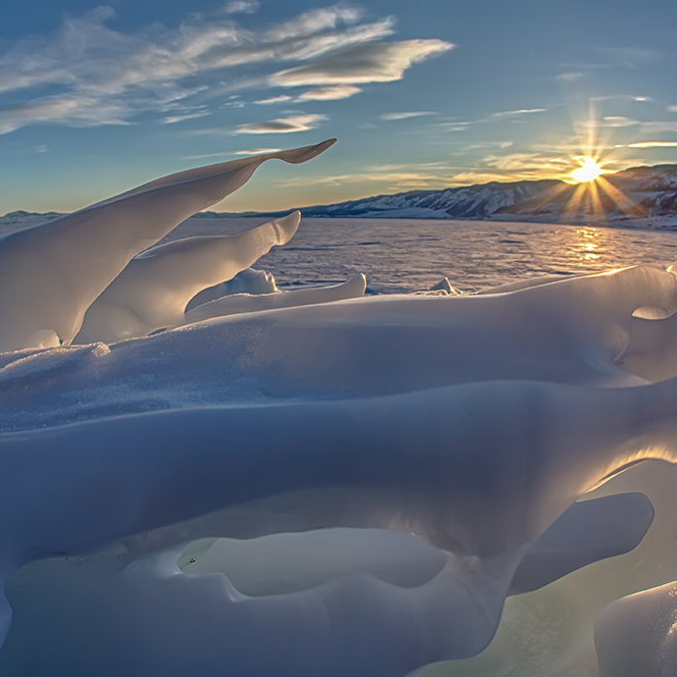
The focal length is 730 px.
Check whether the ice shard at (175, 279) measures more than 0.09m from side to side. True or false? -> True
Do you think the translucent ice sculpture at (63, 263) or the ice shard at (175, 279) is closer to the camera? -> The translucent ice sculpture
Straight-line distance, the translucent ice sculpture at (63, 263) to the icy outcrop at (190, 503)? -> 0.6m
